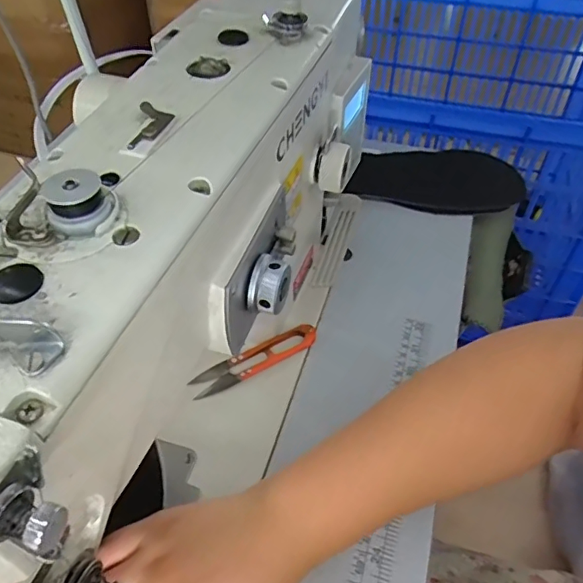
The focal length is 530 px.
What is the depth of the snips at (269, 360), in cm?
46.6
